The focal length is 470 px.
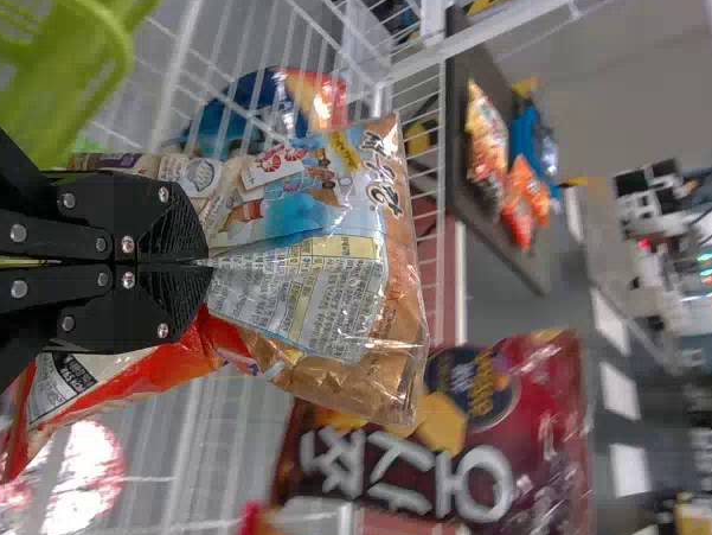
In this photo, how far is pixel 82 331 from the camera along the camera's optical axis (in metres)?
0.12

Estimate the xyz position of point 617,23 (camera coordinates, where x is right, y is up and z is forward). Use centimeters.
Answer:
(93.1, 87.1, 161.1)

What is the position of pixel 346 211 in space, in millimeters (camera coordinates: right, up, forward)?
(-3, 20, 166)

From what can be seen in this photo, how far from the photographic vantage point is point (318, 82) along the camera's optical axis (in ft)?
1.78

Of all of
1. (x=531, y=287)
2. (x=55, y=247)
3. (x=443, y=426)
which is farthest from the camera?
(x=531, y=287)

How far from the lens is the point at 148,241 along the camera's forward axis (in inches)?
5.52

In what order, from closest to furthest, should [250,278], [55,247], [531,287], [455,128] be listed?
[55,247] → [250,278] → [455,128] → [531,287]

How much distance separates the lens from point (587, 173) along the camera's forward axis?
2236 mm

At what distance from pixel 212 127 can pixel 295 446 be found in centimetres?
33.7

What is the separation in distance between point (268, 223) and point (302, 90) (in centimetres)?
41.0

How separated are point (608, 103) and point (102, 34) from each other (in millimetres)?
2048

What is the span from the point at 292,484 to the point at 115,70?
0.31m

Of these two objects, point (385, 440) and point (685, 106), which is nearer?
point (385, 440)

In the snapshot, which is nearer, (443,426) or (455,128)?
(443,426)

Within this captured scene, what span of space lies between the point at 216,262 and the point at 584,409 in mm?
283

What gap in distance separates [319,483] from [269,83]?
40.7cm

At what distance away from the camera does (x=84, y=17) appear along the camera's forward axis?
229mm

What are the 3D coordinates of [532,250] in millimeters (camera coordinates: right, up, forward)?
(594, 56, 1556)

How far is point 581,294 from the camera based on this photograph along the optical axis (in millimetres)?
4744

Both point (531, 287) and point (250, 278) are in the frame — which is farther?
point (531, 287)

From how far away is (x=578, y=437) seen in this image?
1.030 feet

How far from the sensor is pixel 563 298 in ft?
14.27

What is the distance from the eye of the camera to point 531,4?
47.4 cm
